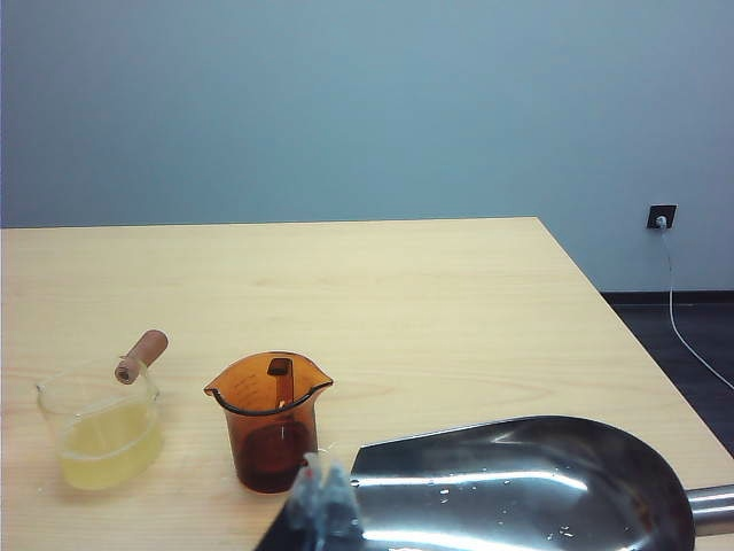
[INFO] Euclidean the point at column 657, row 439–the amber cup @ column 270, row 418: 10 inches
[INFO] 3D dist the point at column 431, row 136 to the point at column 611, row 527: 61 inches
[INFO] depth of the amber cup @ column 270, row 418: 11 inches
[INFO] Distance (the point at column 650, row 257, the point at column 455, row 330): 68 inches
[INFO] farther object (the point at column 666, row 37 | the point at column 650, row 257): the point at column 650, row 257
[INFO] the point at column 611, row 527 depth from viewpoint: 10 inches
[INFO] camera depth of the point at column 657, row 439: 13 inches
